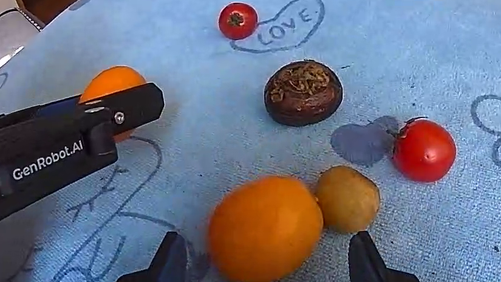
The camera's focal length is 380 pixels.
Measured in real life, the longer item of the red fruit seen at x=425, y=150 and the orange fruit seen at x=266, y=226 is the orange fruit.
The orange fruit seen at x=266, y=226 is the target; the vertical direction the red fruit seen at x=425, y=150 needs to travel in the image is down.
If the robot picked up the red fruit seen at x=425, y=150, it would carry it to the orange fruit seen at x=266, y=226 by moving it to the left in the frame.
